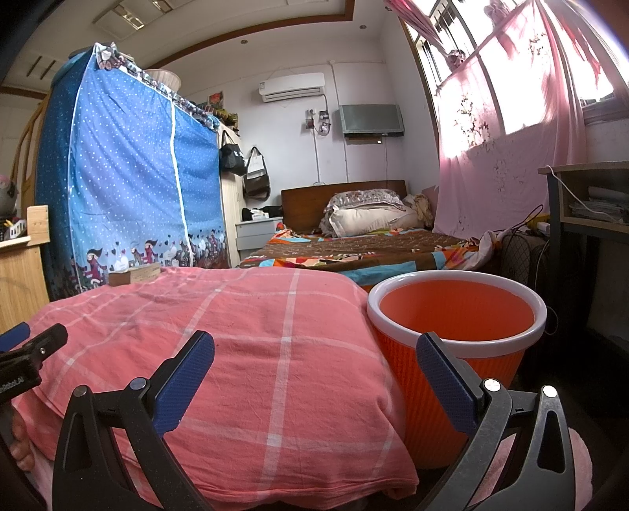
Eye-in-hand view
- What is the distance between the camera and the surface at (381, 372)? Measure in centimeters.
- Roughly 20.2 cm.
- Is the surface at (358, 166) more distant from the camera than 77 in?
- Yes.
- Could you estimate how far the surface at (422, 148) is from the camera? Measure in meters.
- Roughly 1.947 m.
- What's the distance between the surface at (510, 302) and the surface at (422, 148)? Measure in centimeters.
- Roughly 214.9 cm.
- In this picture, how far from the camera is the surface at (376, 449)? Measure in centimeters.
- Roughly 13.5 cm.
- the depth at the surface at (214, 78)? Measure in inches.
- Roughly 94.6 in.
